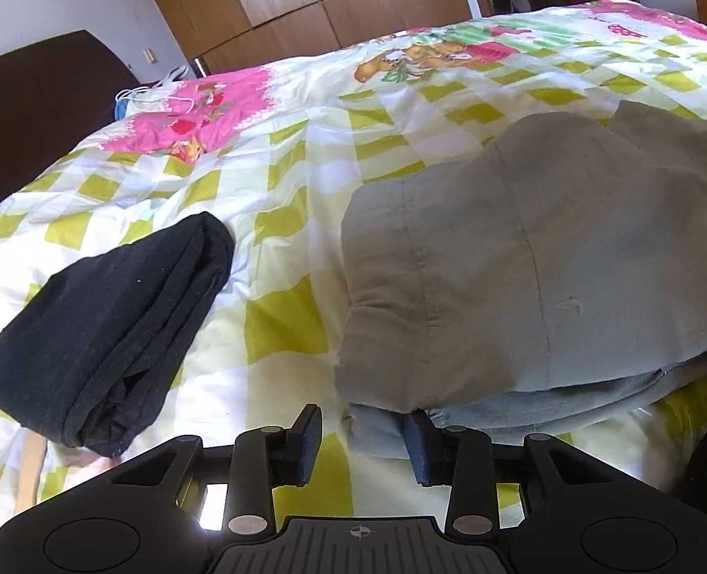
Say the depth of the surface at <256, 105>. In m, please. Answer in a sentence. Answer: The depth is 0.746 meters.
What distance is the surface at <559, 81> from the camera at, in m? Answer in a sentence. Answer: Its depth is about 0.388 meters.
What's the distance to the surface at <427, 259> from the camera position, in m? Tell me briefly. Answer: Somewhere near 0.180 meters.
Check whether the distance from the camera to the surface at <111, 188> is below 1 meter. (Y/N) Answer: Y
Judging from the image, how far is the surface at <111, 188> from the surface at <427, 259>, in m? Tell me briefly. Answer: Around 0.515 meters.
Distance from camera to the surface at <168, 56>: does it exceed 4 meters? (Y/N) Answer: N
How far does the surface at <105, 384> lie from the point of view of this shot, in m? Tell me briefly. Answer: About 0.201 meters.
